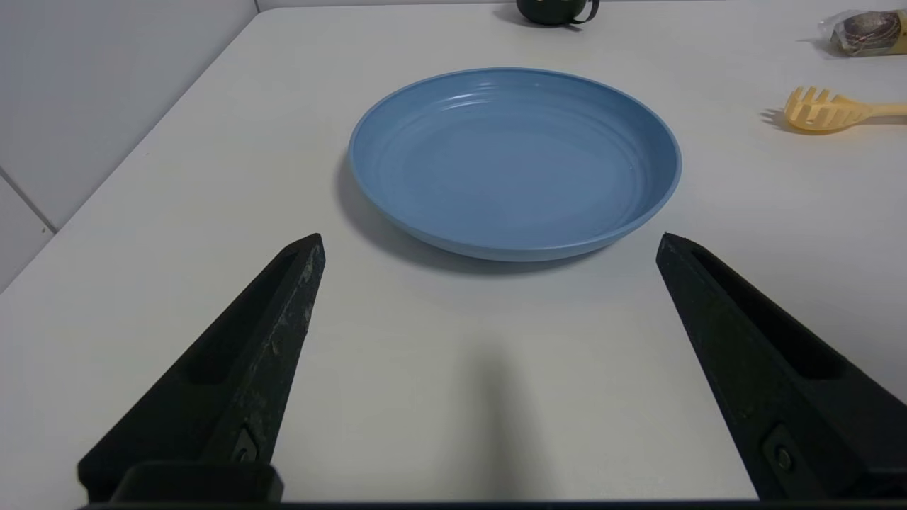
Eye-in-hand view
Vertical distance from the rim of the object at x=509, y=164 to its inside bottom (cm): 2.1
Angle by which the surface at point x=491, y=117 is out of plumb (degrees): 85
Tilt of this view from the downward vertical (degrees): 45
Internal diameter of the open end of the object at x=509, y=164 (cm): 18.8
